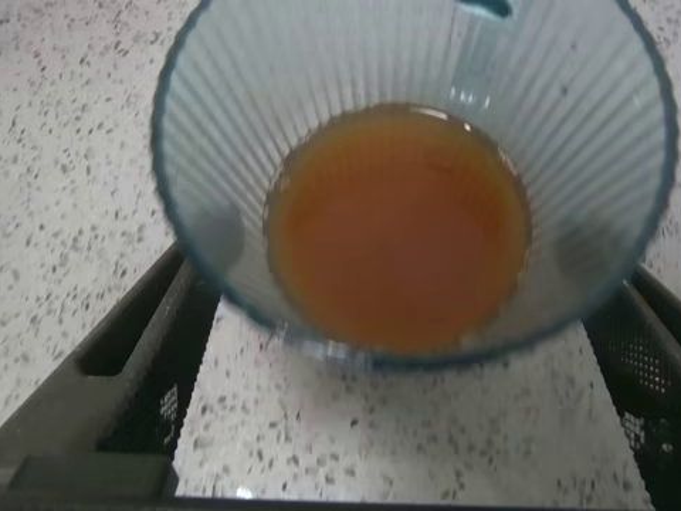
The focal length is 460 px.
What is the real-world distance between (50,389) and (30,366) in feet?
0.418

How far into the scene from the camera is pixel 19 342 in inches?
7.09

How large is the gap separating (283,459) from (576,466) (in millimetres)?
101

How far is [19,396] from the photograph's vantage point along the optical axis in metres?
0.174

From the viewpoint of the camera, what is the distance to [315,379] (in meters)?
0.168

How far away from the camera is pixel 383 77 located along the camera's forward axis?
0.128 metres

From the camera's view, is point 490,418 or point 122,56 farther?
point 122,56

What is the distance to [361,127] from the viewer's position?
0.132m

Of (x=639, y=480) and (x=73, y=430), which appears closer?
(x=73, y=430)

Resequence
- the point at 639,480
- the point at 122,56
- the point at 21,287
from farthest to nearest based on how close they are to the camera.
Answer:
the point at 122,56 > the point at 21,287 > the point at 639,480

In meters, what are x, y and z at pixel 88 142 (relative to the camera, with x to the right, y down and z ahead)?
(-0.109, -0.049, 0.203)

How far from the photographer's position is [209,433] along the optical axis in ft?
0.542

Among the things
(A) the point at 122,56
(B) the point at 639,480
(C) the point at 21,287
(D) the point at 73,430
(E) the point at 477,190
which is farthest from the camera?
(A) the point at 122,56

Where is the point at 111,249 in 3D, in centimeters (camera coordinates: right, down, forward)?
(-9.2, -0.3, 18.8)

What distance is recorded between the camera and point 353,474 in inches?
6.21

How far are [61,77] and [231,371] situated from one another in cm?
15.8

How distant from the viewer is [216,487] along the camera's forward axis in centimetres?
16.0

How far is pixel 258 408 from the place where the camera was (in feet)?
0.546

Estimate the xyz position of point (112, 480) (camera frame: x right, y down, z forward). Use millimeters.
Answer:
(-31, 30, 62)

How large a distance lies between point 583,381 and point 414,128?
10.8cm

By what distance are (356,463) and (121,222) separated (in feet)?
0.434

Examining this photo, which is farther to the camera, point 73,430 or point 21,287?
point 21,287
